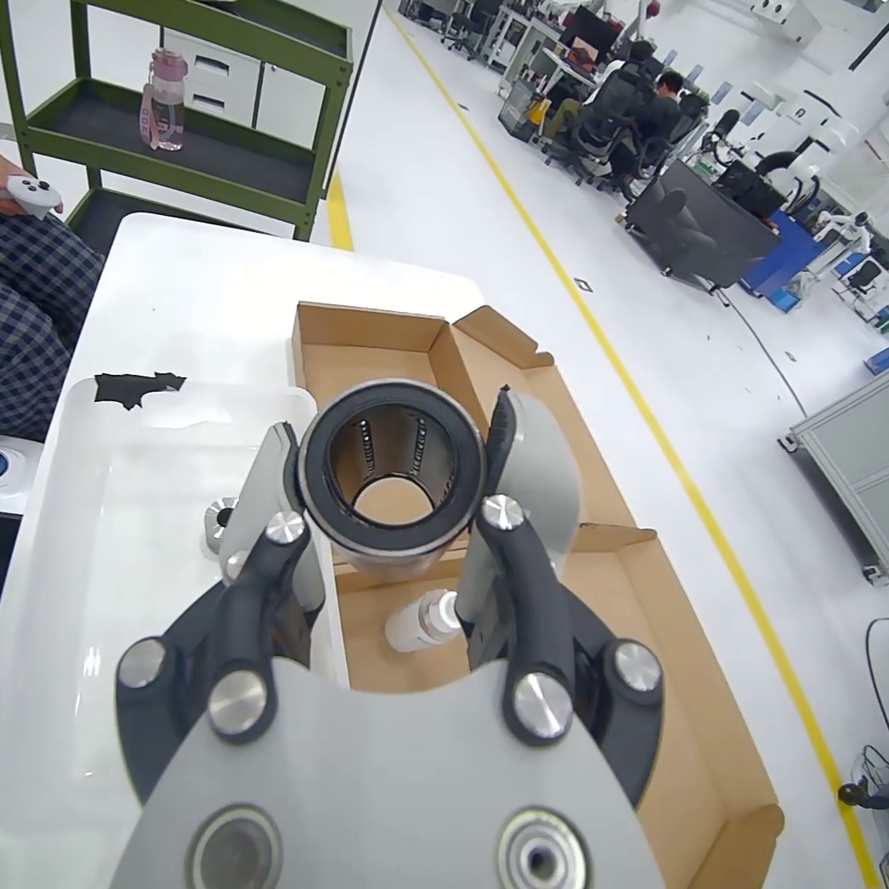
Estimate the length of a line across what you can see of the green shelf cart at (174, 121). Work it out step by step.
Real size ≈ 67.3 cm
Edges: (12, 121), (338, 121)
Size in the image = 338 − 12 = 326 px
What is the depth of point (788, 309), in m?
3.82
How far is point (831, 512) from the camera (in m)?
2.03
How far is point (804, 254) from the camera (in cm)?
322.7
